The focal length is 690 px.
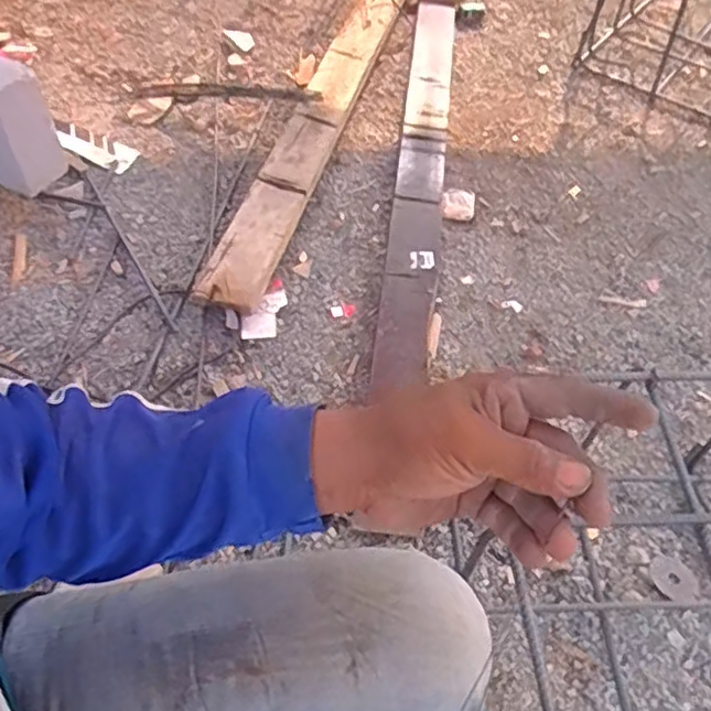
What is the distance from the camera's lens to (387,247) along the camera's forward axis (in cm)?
123.8

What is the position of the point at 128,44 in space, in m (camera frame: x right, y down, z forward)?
(-0.508, -0.696, 1.571)

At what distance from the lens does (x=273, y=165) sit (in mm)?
1270

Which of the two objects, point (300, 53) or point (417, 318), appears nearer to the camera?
point (417, 318)

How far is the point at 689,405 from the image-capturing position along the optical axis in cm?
106.6

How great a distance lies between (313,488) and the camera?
13.82 inches

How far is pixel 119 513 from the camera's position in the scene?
0.35 meters

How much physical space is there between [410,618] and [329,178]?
3.558 feet

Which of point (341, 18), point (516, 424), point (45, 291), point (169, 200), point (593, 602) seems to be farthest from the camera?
point (341, 18)

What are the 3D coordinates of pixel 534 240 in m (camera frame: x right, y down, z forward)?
(0.335, -0.215, 1.294)

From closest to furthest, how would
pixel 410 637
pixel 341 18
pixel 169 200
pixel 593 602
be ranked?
pixel 410 637 → pixel 593 602 → pixel 169 200 → pixel 341 18

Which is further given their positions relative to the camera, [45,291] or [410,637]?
[45,291]

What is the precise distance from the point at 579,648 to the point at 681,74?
4.710ft

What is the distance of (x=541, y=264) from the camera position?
1.25 metres

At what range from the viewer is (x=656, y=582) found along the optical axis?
2.902 ft

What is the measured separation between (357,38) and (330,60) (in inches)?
4.71

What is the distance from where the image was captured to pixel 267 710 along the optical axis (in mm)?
389

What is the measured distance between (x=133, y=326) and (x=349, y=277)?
36.4 cm

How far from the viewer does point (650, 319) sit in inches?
46.20

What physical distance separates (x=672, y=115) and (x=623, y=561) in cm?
112.9

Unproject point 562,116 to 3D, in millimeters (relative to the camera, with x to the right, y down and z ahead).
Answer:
(466, -538, 1555)

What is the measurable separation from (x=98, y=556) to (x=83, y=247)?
914 millimetres

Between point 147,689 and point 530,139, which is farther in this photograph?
point 530,139
